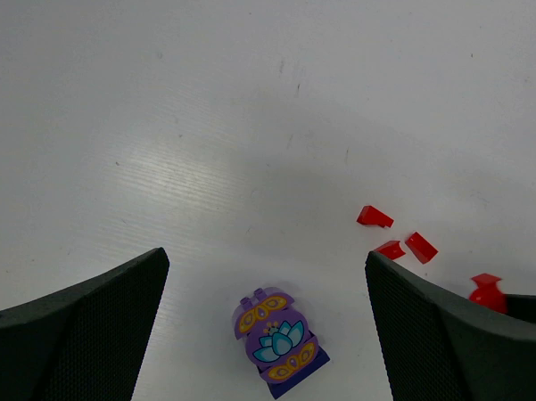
Suppose the wrist-camera picture is spun 180 degrees. Of the small red lego located at (421, 248) or the purple lego located at (284, 350), which ends up closer to the image's bottom?
[A] the small red lego
[B] the purple lego
Answer: A
If the frame were rotated by one half-turn, where would the purple lego located at (284, 350) sit relative to the small red lego located at (421, 248), right or left?
[A] right
[B] left
Answer: A
Which of the purple lego located at (284, 350) or the small red lego located at (421, 248) does not have the other one to its left, from the camera's view?
[A] the purple lego
[B] the small red lego
Answer: A
